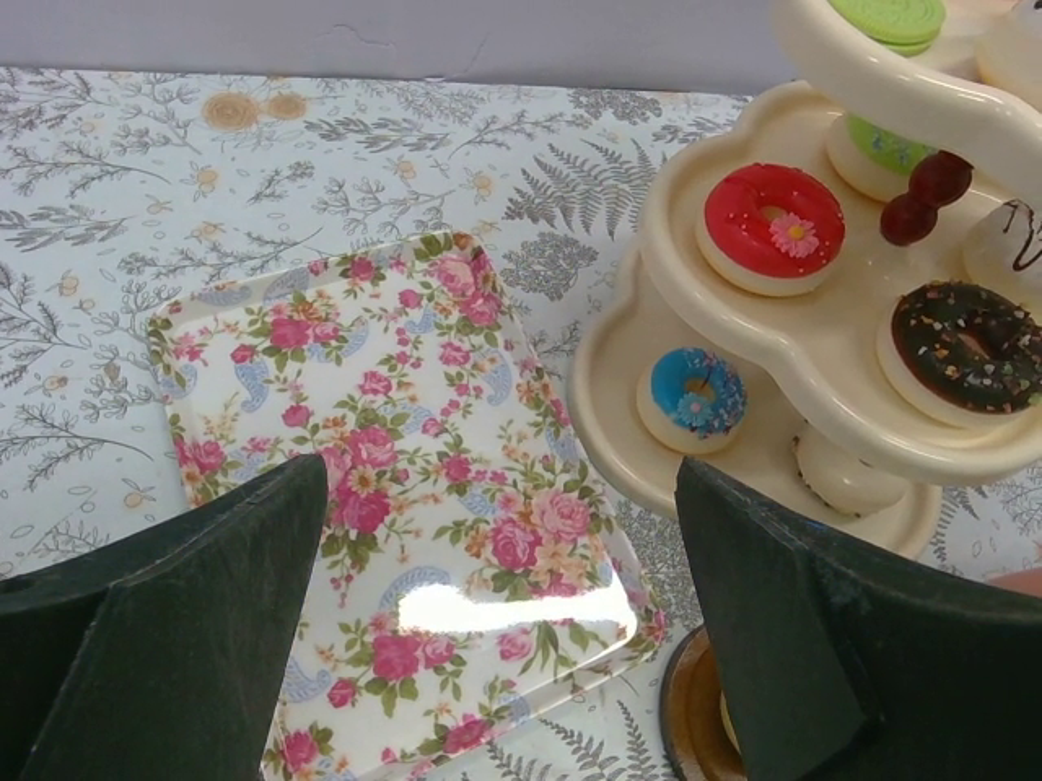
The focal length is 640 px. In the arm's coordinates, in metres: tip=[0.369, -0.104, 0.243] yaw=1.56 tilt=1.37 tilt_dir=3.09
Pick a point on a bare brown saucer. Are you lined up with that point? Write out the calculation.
Bare brown saucer: at (700, 749)
Going straight down, the gripper lands at: (437, 621)
Offset right in the picture ≈ 0.138 m
Offset up in the picture ≈ -0.061 m
Picture right, in the arm's axes = (cos(yaw), sin(yaw)) = (cos(1.56), sin(1.56)) = (0.011, 1.000)
Picture up, in the arm's axes = (-sin(yaw), cos(yaw)) = (-1.000, 0.011)
Move = offset right × picture right + offset up × picture up = 0.138 × (0.011, 1.000) + (-0.061) × (-1.000, 0.011) = (0.063, 0.137) m
New position = tip + move = (0.369, -0.104) + (0.063, 0.137) = (0.432, 0.033) m
Length of the move = √(0.063² + 0.137²) = 0.151 m
Lined up (within 0.02 m)? 0.151 ≥ 0.02, so no
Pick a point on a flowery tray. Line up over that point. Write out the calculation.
Flowery tray: at (479, 593)
Going straight down, the gripper lands at: (437, 621)
Offset right in the picture ≈ 0.022 m
Offset up in the picture ≈ 0.015 m
Picture right, in the arm's axes = (cos(yaw), sin(yaw)) = (cos(1.56), sin(1.56)) = (0.011, 1.000)
Picture up, in the arm's axes = (-sin(yaw), cos(yaw)) = (-1.000, 0.011)
Move = offset right × picture right + offset up × picture up = 0.022 × (0.011, 1.000) + 0.015 × (-1.000, 0.011) = (-0.015, 0.022) m
New position = tip + move = (0.369, -0.104) + (-0.015, 0.022) = (0.354, -0.082) m
Length of the move = √((-0.015)² + 0.022²) = 0.027 m
Lined up already (within 0.02 m)? 0.027 ≥ 0.02, so no
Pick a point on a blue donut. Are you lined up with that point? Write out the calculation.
Blue donut: at (689, 370)
Going straight down, the gripper lands at: (437, 621)
Offset right in the picture ≈ 0.146 m
Offset up in the picture ≈ 0.149 m
Picture right, in the arm's axes = (cos(yaw), sin(yaw)) = (cos(1.56), sin(1.56)) = (0.011, 1.000)
Picture up, in the arm's axes = (-sin(yaw), cos(yaw)) = (-1.000, 0.011)
Move = offset right × picture right + offset up × picture up = 0.146 × (0.011, 1.000) + 0.149 × (-1.000, 0.011) = (-0.147, 0.148) m
New position = tip + move = (0.369, -0.104) + (-0.147, 0.148) = (0.222, 0.044) m
Length of the move = √((-0.147)² + 0.148²) = 0.209 m
Lined up (within 0.02 m)? 0.209 ≥ 0.02, so no
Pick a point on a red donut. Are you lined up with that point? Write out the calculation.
Red donut: at (793, 244)
Going straight down, the gripper lands at: (437, 621)
Offset right in the picture ≈ 0.137 m
Offset up in the picture ≈ 0.134 m
Picture right, in the arm's axes = (cos(yaw), sin(yaw)) = (cos(1.56), sin(1.56)) = (0.011, 1.000)
Picture up, in the arm's axes = (-sin(yaw), cos(yaw)) = (-1.000, 0.011)
Move = offset right × picture right + offset up × picture up = 0.137 × (0.011, 1.000) + 0.134 × (-1.000, 0.011) = (-0.132, 0.138) m
New position = tip + move = (0.369, -0.104) + (-0.132, 0.138) = (0.237, 0.034) m
Length of the move = √((-0.132)² + 0.138²) = 0.191 m
Lined up (within 0.02 m)? 0.191 ≥ 0.02, so no
